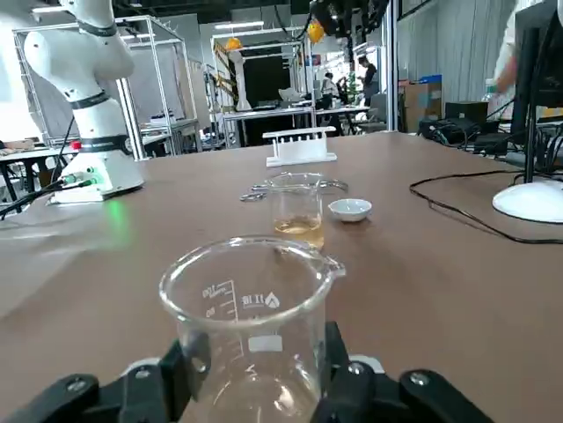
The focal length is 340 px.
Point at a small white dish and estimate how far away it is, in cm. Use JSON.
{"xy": [348, 209], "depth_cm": 55.1}
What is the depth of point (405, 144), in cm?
119.6
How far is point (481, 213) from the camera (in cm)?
53.0
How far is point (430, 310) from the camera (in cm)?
32.0
